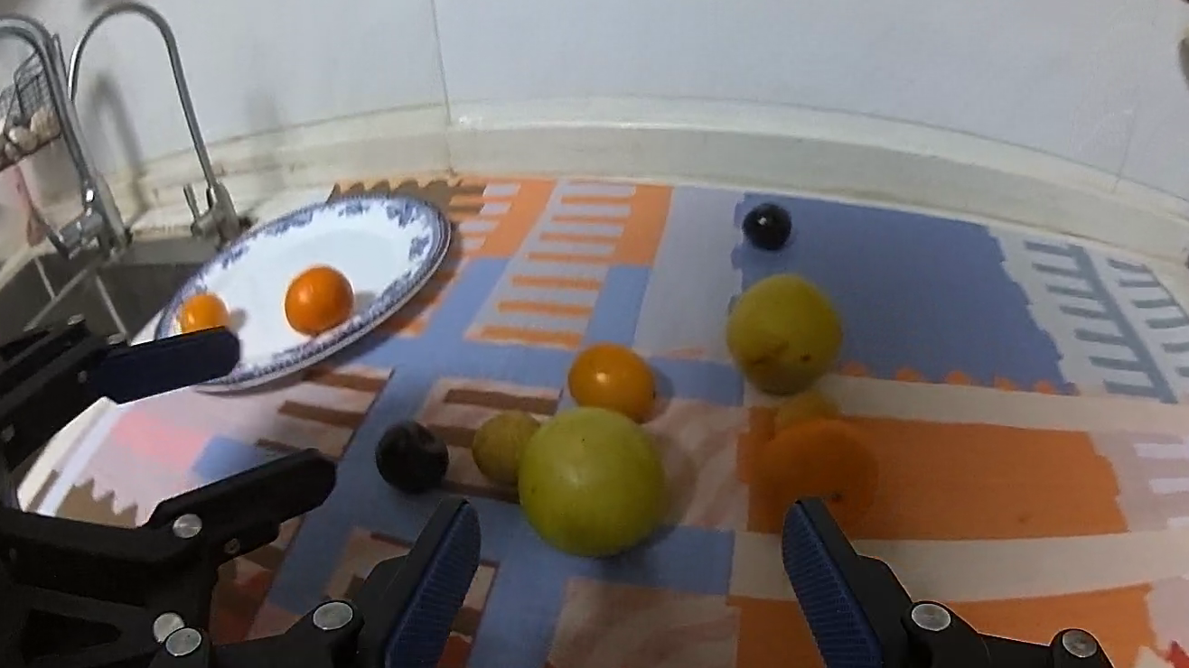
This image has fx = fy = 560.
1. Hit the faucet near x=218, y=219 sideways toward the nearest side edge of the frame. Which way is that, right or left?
left
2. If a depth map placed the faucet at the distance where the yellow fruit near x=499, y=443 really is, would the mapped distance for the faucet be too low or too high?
too low
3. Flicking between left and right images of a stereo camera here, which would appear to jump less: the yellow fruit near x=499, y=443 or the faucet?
the faucet
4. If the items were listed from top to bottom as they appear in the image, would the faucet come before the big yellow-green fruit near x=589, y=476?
yes
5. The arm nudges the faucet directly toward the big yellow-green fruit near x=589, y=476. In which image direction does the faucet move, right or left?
right
